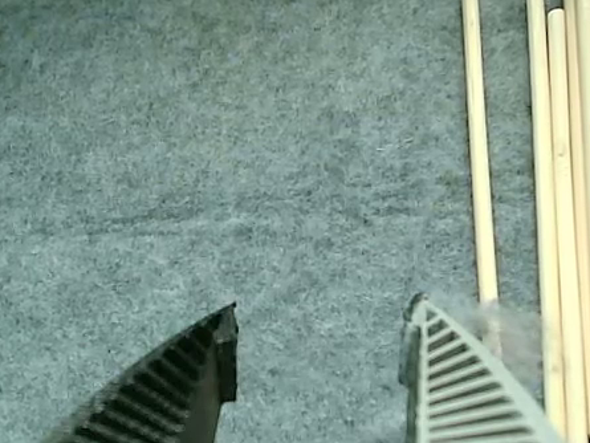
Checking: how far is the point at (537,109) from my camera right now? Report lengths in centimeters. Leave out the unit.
20.4

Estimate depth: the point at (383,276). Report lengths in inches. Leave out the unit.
8.1

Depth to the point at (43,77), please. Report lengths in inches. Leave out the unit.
10.3

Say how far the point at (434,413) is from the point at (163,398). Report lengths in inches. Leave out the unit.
1.8

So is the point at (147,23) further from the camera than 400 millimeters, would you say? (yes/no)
no

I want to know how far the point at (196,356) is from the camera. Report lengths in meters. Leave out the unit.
0.117

